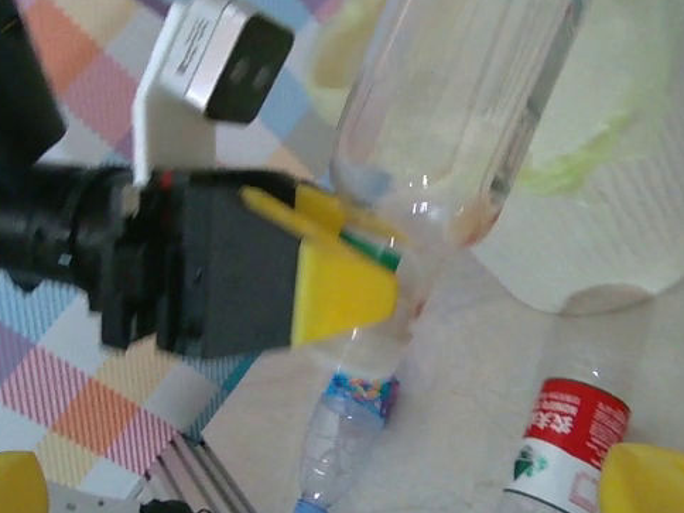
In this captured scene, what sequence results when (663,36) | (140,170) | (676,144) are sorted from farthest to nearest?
(676,144) → (663,36) → (140,170)

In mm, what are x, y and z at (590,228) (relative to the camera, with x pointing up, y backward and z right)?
(21, -422, 184)

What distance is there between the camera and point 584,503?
1.202ft

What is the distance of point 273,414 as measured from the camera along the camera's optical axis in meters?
0.70

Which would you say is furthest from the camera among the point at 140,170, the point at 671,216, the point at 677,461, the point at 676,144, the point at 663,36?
the point at 671,216

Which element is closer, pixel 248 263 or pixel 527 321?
pixel 248 263

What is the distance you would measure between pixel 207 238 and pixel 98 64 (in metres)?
0.62

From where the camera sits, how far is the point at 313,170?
0.89 m

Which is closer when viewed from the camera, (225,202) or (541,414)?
(225,202)

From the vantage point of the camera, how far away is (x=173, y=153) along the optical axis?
215 millimetres

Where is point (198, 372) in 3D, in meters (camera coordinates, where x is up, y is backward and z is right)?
(-0.176, -0.829, -0.218)

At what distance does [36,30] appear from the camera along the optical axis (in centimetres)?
64.9

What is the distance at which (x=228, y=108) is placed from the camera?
0.21 metres

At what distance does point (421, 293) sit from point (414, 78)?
2.91 inches

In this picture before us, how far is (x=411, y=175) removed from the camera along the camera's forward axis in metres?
0.18

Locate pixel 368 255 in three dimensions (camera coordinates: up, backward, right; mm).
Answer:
(0, -198, 9)

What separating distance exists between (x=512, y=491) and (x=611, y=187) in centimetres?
22.1

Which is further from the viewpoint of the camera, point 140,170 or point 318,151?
point 318,151

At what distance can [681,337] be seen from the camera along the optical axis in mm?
445

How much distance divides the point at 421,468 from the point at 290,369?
0.901 ft

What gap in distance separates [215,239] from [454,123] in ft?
0.28

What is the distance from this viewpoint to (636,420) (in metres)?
0.43
